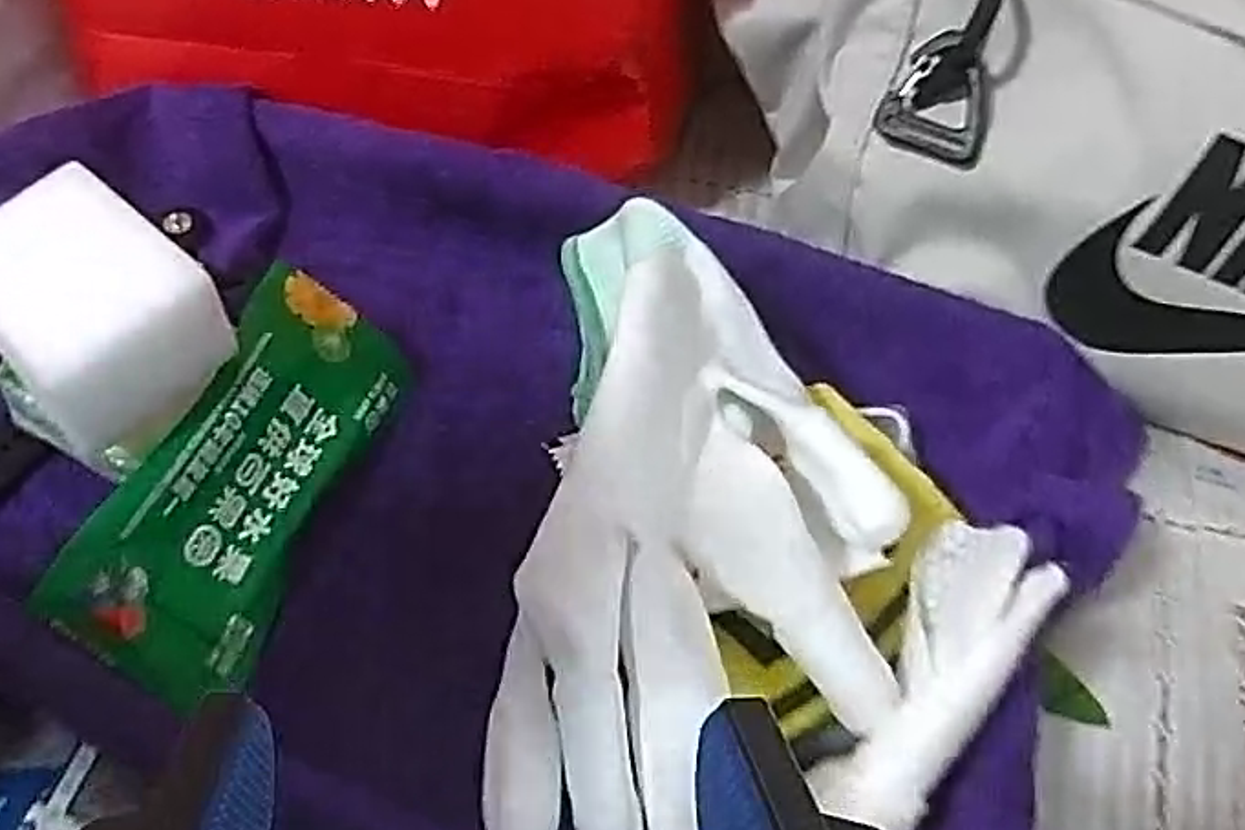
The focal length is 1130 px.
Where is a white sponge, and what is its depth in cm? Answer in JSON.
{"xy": [83, 291], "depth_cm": 26.8}
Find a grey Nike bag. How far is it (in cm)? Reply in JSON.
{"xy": [1213, 163], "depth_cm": 26.2}
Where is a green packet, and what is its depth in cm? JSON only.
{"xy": [229, 474], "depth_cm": 28.5}
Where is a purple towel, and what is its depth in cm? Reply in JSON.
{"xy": [399, 311], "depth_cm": 35.0}
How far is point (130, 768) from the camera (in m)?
0.246
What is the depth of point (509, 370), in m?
0.332
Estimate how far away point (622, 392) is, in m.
0.239
